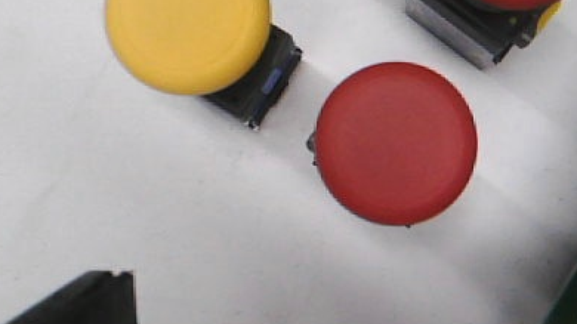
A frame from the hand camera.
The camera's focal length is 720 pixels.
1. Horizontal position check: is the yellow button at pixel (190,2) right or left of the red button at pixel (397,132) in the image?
Left
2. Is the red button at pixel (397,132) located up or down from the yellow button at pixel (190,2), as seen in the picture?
Down
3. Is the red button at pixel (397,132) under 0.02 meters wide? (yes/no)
No
